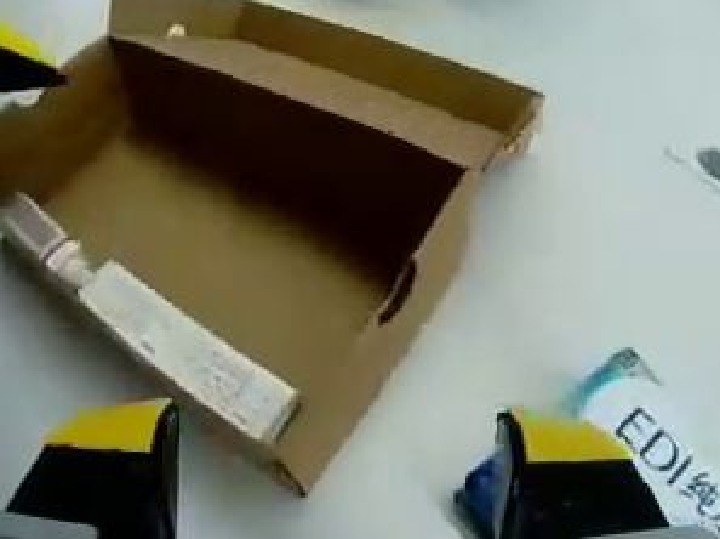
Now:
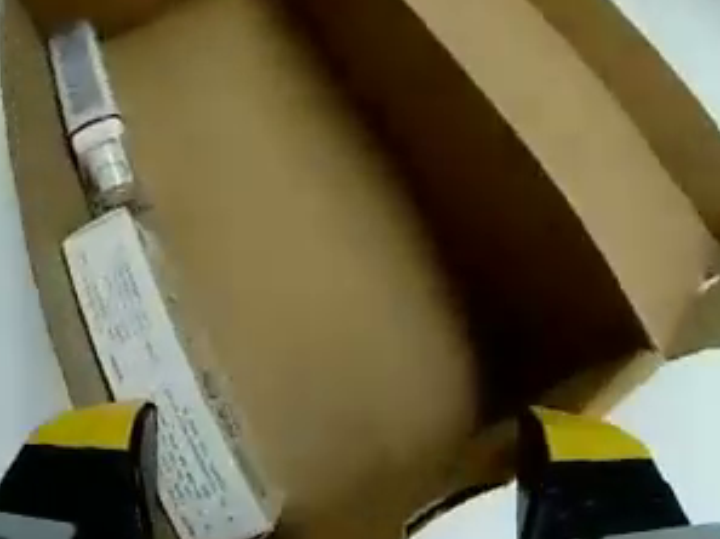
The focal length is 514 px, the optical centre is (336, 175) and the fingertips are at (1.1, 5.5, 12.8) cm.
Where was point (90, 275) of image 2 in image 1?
[104, 302]
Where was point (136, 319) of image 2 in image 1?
[149, 312]
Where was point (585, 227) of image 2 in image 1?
[407, 141]
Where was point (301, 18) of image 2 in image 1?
[173, 143]
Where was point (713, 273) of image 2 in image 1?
[509, 145]
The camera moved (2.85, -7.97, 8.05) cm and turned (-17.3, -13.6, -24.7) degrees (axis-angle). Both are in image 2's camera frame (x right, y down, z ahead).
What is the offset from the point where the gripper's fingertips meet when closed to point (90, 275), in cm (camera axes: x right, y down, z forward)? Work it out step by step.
Match in image 1: (104, 302)
Lens distortion: noticeable, but triangulation still works here
With the camera's turn undone = (104, 302) rotated by (17.3, 13.6, 24.7) degrees = (240, 70)
Shift in y = 70 - 275 = -205 px
Pixels from centre = 70 - 175 = -105 px
Depth = (focal length * move down - pixels from centre * move ahead) / shift = (514 * (-7.97) - (-105) * 8.05) / (-205) = (-4096.58 - (-845.25)) / (-205) = -3251.33 / (-205) = 15.9 cm
Right of the camera: about -8.4 cm
Down from the camera: about 3.4 cm
From the fingertips = (right, down, depth) - fingertips = (-8.4, 3.4, 15.9) - (1.1, 5.5, 12.8) = (-9.5, -2.1, 3.1) cm
Between the fingers? no
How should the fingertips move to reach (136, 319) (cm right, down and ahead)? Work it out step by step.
Match in image 1: (149, 312)
Lens distortion: noticeable, but triangulation still works here
With the camera's turn undone = (149, 312) rotated by (17.3, 13.6, 24.7) degrees = (273, 96)
Shift in y = 96 - 319 = -223 px
Pixels from centre = 96 - 175 = -79 px
Depth = (focal length * move down - pixels from centre * move ahead) / shift = (514 * (-7.97) - (-79) * 8.05) / (-223) = (-4096.58 - (-635.95)) / (-223) = -3460.63 / (-223) = 15.5 cm
Right of the camera: about -6.5 cm
Down from the camera: about 4.7 cm
From the fingertips = (right, down, depth) - fingertips = (-6.5, 4.7, 15.5) - (1.1, 5.5, 12.8) = (-7.6, -0.8, 2.7) cm
Between the fingers? no
